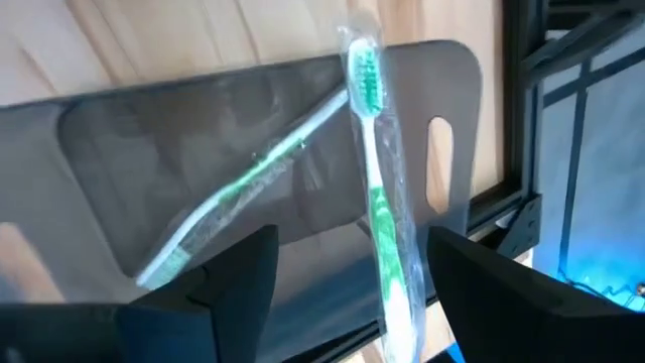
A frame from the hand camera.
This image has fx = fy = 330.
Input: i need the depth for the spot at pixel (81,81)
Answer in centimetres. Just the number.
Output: 15
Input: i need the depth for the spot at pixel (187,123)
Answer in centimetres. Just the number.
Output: 18
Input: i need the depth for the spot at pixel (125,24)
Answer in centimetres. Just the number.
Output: 15
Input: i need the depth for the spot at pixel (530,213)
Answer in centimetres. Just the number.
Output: 30
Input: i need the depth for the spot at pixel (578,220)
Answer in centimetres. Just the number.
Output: 194
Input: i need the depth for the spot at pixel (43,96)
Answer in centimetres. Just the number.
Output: 15
